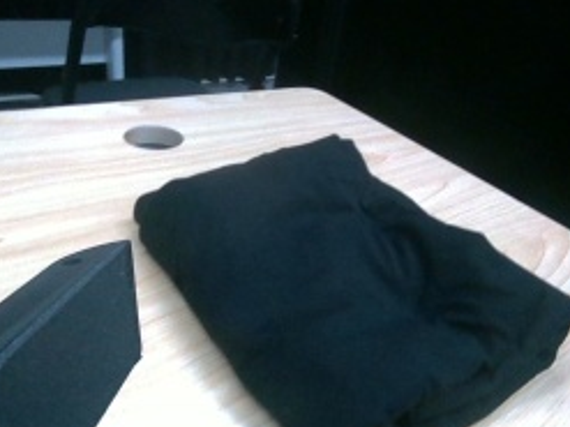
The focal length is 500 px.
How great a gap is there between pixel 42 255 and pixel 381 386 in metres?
0.207

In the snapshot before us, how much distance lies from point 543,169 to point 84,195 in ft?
2.966

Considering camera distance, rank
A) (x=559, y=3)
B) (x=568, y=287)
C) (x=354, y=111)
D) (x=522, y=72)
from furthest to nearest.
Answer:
(x=522, y=72) → (x=559, y=3) → (x=354, y=111) → (x=568, y=287)

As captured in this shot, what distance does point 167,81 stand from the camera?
1228 mm

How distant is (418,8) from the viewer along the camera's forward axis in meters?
1.206

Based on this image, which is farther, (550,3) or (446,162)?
(550,3)

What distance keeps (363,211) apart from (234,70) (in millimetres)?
2216

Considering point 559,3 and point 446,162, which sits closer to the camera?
point 446,162

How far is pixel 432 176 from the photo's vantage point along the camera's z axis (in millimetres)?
457

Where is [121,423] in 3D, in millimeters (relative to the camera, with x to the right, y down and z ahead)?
(-67, 87, 209)

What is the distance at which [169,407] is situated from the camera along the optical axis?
0.219 m

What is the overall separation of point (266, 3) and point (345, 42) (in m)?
0.634

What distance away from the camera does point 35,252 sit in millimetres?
294

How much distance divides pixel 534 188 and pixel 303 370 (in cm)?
94.6

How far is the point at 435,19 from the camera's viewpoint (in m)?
1.168

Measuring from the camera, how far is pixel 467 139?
112.8 cm

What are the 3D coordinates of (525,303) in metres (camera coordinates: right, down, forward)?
(0.118, 0.044, 0.238)

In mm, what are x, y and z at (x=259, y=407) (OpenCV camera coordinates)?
(-11, 87, 225)

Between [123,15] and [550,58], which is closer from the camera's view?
[123,15]

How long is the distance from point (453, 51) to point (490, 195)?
80.1cm

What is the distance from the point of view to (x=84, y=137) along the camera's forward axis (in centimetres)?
42.4

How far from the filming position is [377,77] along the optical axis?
137.1cm

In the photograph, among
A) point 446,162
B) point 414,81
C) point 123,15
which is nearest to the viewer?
point 446,162
